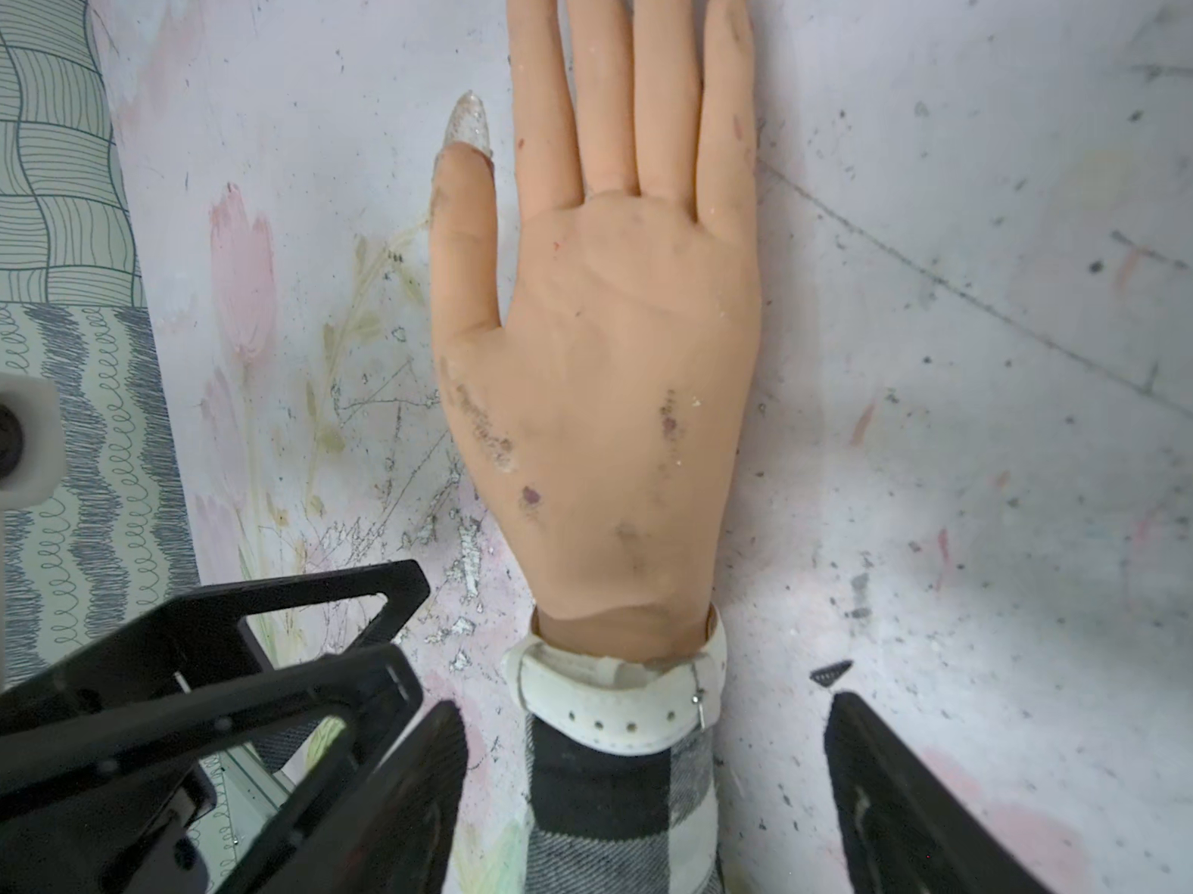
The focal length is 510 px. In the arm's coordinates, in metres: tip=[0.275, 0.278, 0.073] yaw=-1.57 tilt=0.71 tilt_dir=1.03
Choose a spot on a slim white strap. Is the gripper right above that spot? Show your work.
Slim white strap: pixel (624, 709)
Going straight down, the gripper lands at: (770, 608)
Offset right in the picture ≈ -0.014 m
Offset up in the picture ≈ -0.008 m
Picture right, in the arm's axes = (cos(yaw), sin(yaw)) = (cos(-1.57), sin(-1.57)) = (0.001, -1.000)
Picture up, in the arm's axes = (-sin(yaw), cos(yaw)) = (1.000, 0.001)
Move = offset right × picture right + offset up × picture up = -0.014 × (0.001, -1.000) + (-0.008) × (1.000, 0.001) = (-0.008, 0.014) m
Target = tip + move = (0.275, 0.278) + (-0.008, 0.014) = (0.267, 0.292) m
Length of the move = √((-0.008)² + 0.014²) = 0.016 m
Lined up (within 0.02 m)? 0.016 < 0.02, so yes
